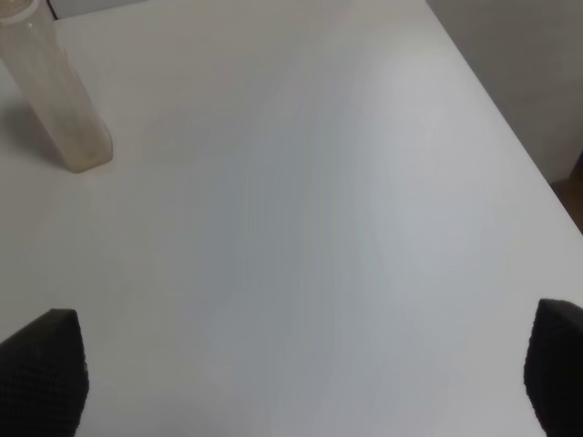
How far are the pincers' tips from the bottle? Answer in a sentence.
The fingertips are 15.2 inches from the bottle.
